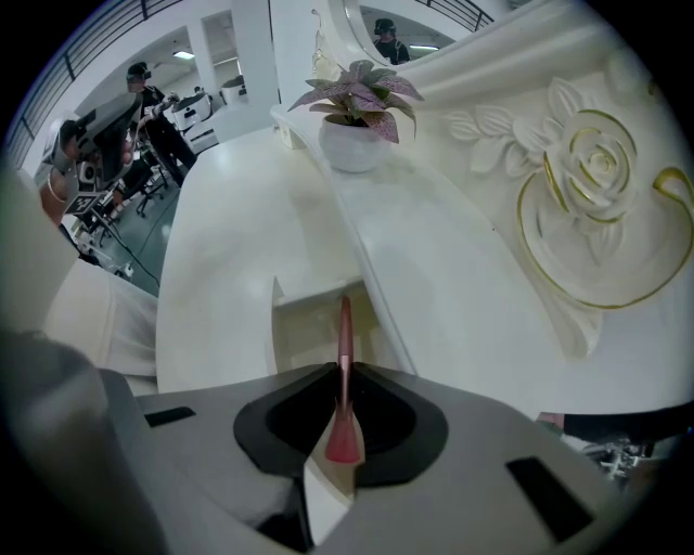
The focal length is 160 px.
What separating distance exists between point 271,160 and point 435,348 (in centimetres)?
43.7

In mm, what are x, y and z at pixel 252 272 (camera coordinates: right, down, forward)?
(-123, -10, 186)

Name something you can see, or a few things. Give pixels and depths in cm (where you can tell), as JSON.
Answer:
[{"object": "thin pink makeup stick", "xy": [344, 359], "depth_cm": 10.7}, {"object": "small open drawer", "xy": [316, 320], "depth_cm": 15.8}, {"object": "small potted plant", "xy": [352, 120]}]

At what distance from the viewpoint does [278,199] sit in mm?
241

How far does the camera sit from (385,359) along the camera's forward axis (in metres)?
0.150

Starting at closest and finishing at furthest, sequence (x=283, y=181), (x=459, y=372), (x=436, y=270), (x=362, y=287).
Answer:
(x=459, y=372) → (x=436, y=270) → (x=362, y=287) → (x=283, y=181)

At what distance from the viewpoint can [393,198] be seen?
0.126 meters

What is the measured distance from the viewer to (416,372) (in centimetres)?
7.5

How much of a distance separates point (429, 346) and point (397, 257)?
0.057 m

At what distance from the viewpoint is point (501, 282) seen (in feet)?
0.331

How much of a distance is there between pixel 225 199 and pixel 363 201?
0.285 meters

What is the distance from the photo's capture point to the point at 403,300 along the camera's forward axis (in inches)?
3.60

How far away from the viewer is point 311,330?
15.5cm

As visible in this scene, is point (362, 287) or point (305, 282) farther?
point (305, 282)

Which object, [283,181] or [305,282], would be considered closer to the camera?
[305,282]

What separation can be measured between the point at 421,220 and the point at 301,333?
14.8 centimetres

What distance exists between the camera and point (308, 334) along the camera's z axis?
0.153m

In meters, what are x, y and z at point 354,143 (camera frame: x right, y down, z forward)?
(0.003, -0.106, 0.104)
